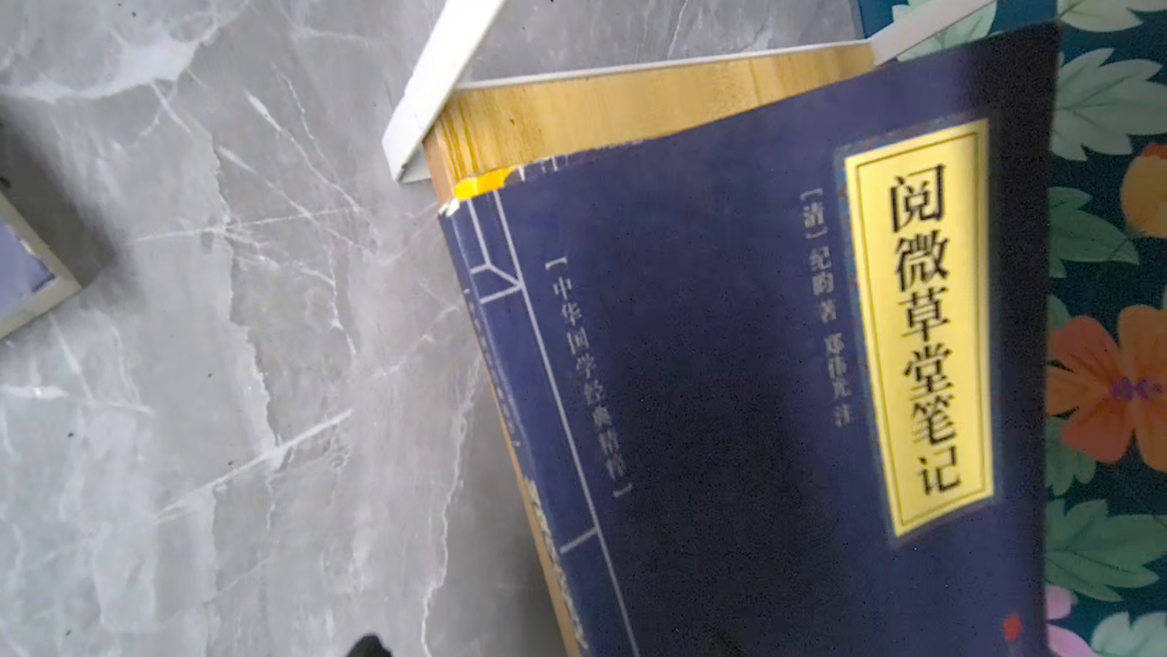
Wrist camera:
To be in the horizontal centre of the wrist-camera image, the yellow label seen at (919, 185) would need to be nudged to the left.
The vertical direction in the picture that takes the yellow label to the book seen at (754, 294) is down.
